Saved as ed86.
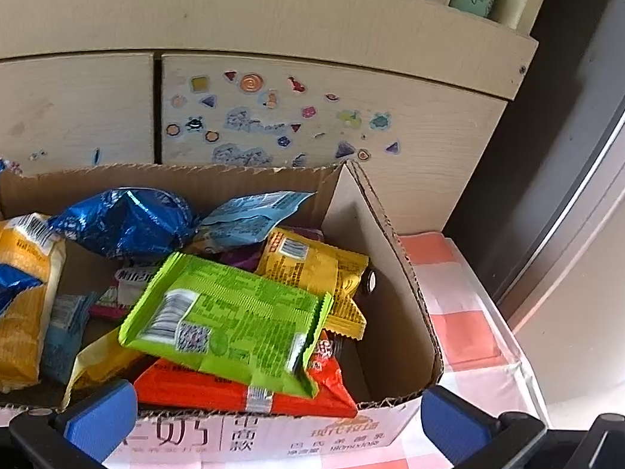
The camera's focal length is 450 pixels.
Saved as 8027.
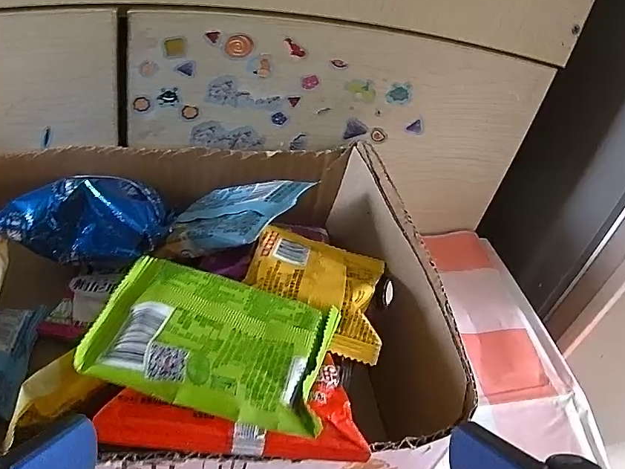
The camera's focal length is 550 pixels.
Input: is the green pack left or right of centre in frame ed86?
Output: left
